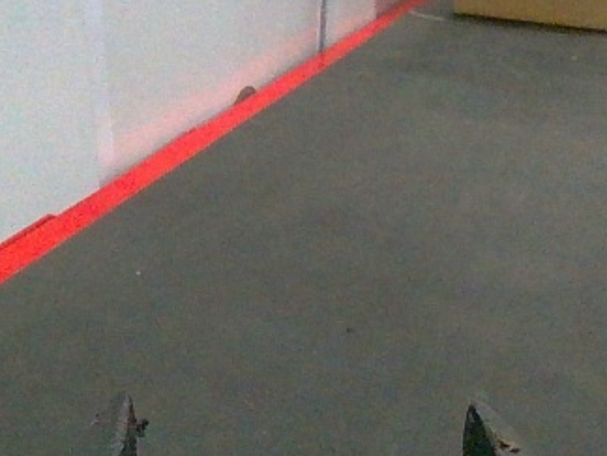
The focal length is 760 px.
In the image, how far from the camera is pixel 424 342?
0.533m

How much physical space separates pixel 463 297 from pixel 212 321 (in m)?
0.194

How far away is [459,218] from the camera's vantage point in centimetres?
71.1

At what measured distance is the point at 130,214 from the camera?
699mm

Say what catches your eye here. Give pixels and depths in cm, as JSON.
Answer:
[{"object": "grey belt", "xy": [471, 220], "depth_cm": 70.8}]

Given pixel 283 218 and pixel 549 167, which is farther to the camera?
pixel 549 167

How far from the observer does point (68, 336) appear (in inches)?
20.59

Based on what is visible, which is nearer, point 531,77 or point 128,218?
point 128,218

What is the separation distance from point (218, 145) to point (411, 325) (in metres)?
0.388

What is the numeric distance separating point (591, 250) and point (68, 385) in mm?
446

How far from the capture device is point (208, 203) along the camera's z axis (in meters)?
0.726

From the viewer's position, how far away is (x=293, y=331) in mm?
541

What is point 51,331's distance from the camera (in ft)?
1.735

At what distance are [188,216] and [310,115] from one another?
1.006 ft

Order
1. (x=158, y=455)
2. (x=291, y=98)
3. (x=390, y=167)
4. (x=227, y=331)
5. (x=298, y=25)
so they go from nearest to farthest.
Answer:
1. (x=158, y=455)
2. (x=227, y=331)
3. (x=390, y=167)
4. (x=291, y=98)
5. (x=298, y=25)

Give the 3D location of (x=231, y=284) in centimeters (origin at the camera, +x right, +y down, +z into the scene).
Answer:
(-5.8, 4.4, 59.4)

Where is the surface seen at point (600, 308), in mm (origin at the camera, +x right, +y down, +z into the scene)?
(222, 61, 582)

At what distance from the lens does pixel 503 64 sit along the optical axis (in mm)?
1164
